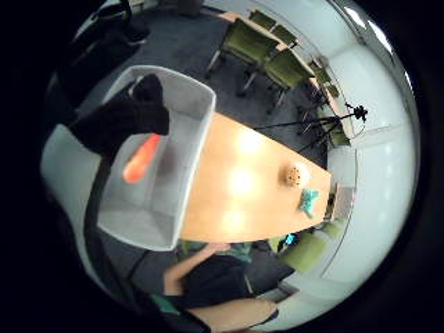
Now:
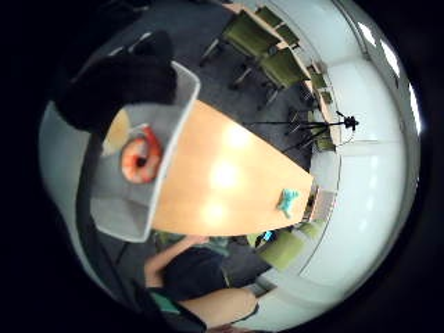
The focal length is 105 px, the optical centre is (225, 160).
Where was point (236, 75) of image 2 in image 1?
[242, 83]
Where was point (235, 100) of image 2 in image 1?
[244, 107]
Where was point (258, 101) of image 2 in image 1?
[267, 105]
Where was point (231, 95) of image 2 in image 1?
[239, 103]
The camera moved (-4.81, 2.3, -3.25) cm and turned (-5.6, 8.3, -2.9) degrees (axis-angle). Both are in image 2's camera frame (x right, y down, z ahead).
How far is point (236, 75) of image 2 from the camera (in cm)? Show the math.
In image 1: (242, 83)
Lens distortion: too large to triangulate
Depth by eye: about 137.2 cm
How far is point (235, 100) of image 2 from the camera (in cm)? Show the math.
In image 1: (244, 107)
Lens distortion: too large to triangulate
Depth by eye: about 134.4 cm
